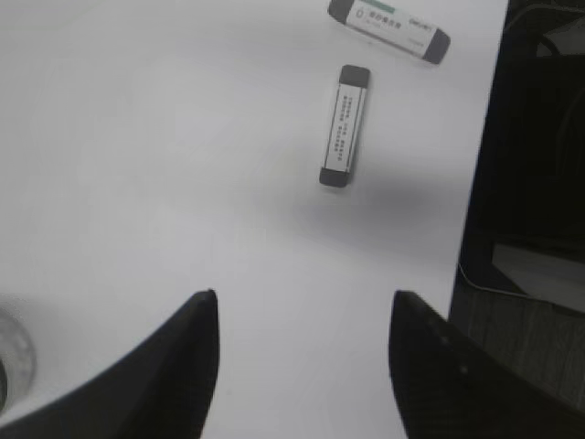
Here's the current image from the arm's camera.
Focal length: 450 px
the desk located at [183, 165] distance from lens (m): 0.262
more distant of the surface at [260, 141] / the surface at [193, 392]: surface at [260, 141]
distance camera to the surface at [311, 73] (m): 0.250
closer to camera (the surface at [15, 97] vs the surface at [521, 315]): surface at [15, 97]
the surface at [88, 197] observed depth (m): 0.271
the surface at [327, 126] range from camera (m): 0.251
